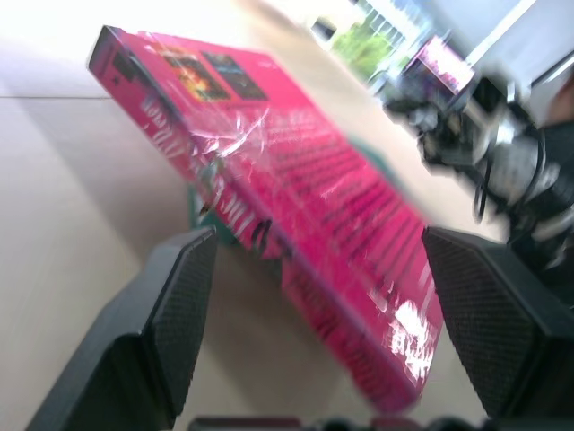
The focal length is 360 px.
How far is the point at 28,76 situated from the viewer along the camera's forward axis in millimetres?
215

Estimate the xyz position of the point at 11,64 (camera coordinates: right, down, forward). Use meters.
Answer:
(-0.169, -0.093, 0.214)

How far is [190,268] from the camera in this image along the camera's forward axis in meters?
0.079

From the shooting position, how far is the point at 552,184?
0.351 meters

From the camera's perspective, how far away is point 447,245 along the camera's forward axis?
9.3 cm

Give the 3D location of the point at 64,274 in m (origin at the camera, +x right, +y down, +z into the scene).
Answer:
(-0.100, 0.026, 0.156)

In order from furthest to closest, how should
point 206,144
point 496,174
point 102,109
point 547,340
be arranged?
1. point 496,174
2. point 102,109
3. point 206,144
4. point 547,340

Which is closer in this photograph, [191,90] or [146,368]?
[146,368]

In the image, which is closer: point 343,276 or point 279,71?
point 343,276

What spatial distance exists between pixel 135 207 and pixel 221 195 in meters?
0.065

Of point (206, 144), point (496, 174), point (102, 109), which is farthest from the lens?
point (496, 174)

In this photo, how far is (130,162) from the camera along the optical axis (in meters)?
0.221

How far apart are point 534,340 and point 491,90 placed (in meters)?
0.333

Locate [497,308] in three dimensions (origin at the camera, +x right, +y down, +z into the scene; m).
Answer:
(0.041, 0.018, 0.069)

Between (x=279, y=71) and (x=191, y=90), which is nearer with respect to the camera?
(x=191, y=90)

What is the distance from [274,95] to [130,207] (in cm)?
12.8

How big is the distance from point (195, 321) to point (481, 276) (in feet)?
0.211

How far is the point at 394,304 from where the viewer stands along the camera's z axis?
0.184 metres

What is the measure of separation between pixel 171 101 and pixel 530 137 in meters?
0.340

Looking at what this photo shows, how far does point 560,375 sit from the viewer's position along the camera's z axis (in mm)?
60

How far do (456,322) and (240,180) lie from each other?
4.26 inches

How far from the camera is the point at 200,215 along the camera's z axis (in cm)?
21.1

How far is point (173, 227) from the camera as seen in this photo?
20.7cm
